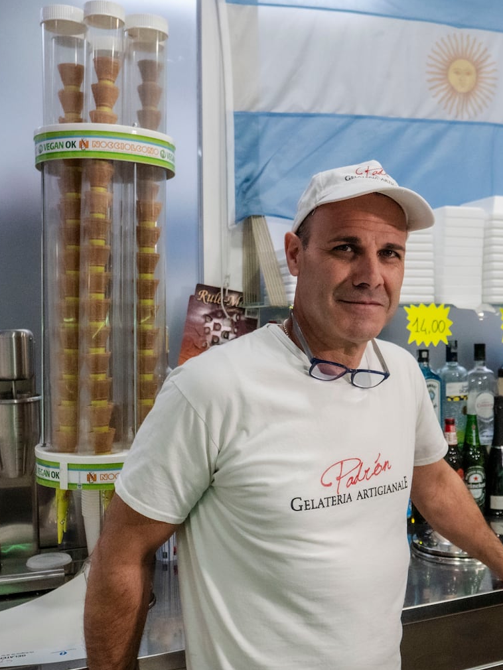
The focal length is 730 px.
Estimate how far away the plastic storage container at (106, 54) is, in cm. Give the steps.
Edges: (104, 0), (104, 123)
True size: about 27.4 cm
Size in pixels = 123 - 0 = 123 px
Depth = focal length * true size / size in pixels = 730 * 27.4 / 123 = 162.6 cm
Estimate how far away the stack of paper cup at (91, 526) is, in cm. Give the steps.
Edges: (88, 490), (90, 555)
True size: about 15.3 cm
Size in pixels = sqrt((90 - 88)^2 + (555 - 490)^2) = 65 px
Depth = focal length * true size / size in pixels = 730 * 15.3 / 65 = 171.8 cm
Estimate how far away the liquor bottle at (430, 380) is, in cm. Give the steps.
Edges: (418, 349), (441, 419)
True size: about 23.5 cm
Size in pixels = sqrt((441 - 418)^2 + (419 - 349)^2) = 74 px
Depth = focal length * true size / size in pixels = 730 * 23.5 / 74 = 231.8 cm
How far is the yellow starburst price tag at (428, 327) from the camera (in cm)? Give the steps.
Edges: (407, 325), (452, 325)
True size: about 13.0 cm
Size in pixels = 452 - 407 = 45 px
Depth = focal length * true size / size in pixels = 730 * 13.0 / 45 = 210.9 cm
